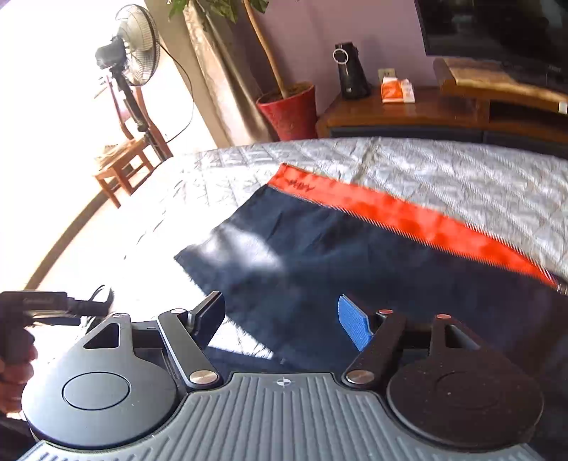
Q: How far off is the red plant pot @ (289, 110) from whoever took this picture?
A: Maybe 93.5 centimeters.
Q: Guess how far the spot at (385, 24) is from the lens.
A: Roughly 81.4 centimeters from the viewpoint.
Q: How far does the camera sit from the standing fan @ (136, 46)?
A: Its depth is about 78.2 centimeters.
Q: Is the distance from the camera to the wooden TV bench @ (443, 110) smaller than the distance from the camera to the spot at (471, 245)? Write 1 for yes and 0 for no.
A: 0
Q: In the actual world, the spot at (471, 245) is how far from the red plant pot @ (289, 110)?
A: It's about 88.0 centimeters.
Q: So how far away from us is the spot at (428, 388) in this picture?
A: That's 4.8 centimeters.
